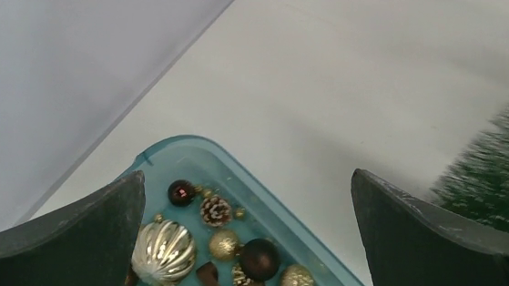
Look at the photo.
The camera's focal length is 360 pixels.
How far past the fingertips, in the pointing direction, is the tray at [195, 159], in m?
approximately 0.185 meters

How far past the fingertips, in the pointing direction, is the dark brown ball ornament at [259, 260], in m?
approximately 0.063 meters

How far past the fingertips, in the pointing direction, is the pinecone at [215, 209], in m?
approximately 0.127 meters

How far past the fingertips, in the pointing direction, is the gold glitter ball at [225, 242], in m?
approximately 0.089 meters

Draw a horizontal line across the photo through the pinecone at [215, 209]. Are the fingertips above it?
yes

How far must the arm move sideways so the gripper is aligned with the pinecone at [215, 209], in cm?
left: 4.2 centimeters

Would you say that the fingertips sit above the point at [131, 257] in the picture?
yes

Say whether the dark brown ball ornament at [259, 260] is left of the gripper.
no

